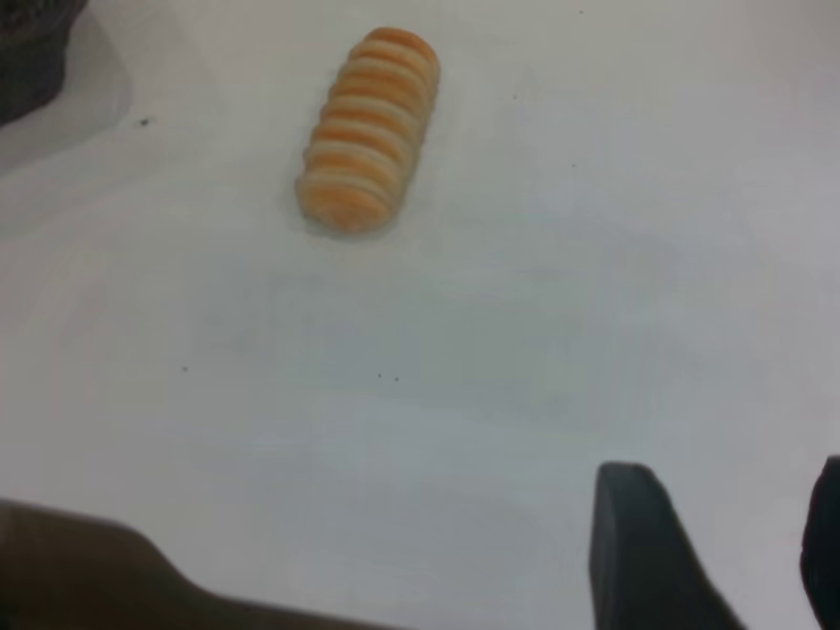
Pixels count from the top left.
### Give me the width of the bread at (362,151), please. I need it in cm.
6.1 cm

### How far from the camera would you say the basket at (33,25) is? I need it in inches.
16.4 in

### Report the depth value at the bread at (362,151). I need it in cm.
45.4 cm

